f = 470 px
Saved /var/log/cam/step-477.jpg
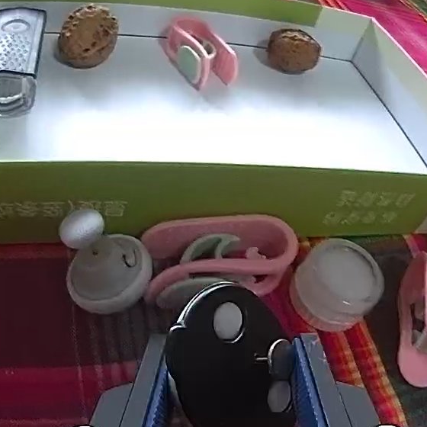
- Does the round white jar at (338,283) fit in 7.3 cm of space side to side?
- yes
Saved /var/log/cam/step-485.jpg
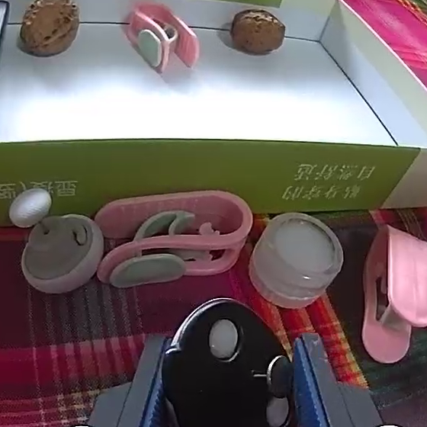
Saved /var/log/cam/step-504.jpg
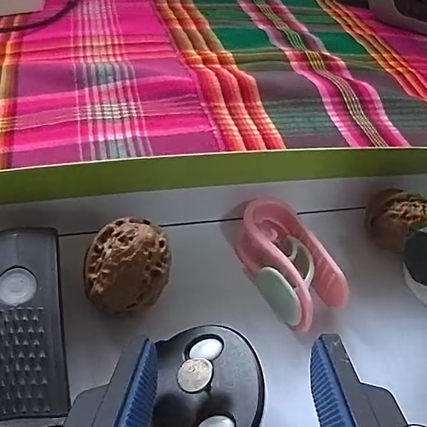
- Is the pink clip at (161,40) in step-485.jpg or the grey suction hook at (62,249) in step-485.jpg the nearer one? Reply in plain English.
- Looking at the pink clip at (161,40) in step-485.jpg and the grey suction hook at (62,249) in step-485.jpg, the camera sits closer to the grey suction hook.
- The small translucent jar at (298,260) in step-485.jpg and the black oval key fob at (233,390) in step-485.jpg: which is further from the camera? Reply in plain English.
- Of the pair the small translucent jar at (298,260) in step-485.jpg and the black oval key fob at (233,390) in step-485.jpg, the one farther out is the small translucent jar.
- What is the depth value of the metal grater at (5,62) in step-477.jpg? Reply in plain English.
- The metal grater at (5,62) in step-477.jpg appears at a camera distance of 16.2 cm.
